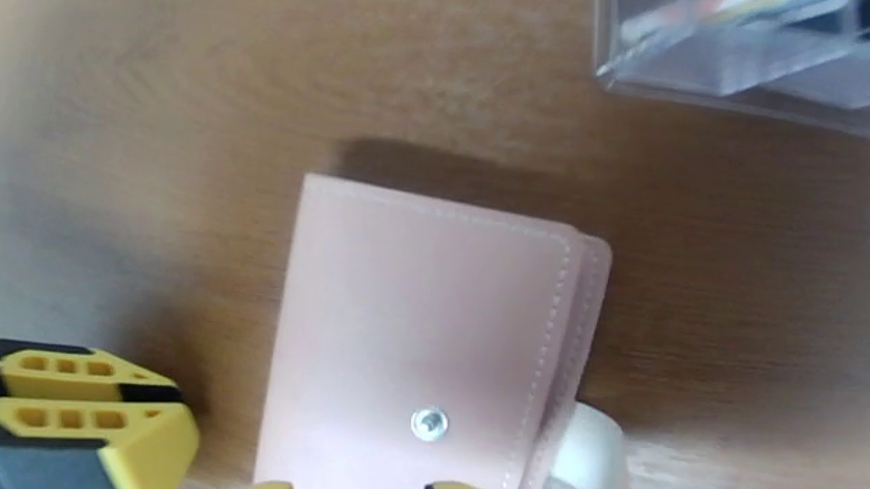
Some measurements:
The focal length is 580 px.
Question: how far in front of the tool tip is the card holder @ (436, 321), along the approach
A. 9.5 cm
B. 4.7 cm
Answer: B.

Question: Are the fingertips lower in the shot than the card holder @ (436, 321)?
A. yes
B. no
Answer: A.

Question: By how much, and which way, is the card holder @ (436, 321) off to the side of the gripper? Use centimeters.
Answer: right by 1.0 cm

